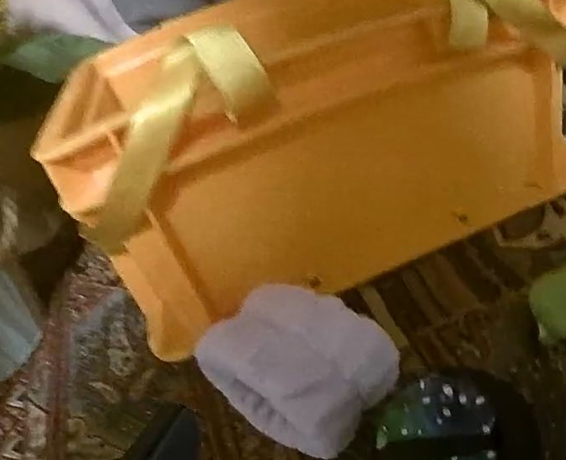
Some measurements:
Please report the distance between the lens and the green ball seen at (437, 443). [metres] 0.148 m
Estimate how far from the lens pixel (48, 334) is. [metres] 0.351 m
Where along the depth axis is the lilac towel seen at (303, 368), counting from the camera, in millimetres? 203 mm
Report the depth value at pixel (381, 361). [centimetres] 20.8 cm
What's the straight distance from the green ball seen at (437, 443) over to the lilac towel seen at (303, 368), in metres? 0.069 m
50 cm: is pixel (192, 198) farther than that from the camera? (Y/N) N
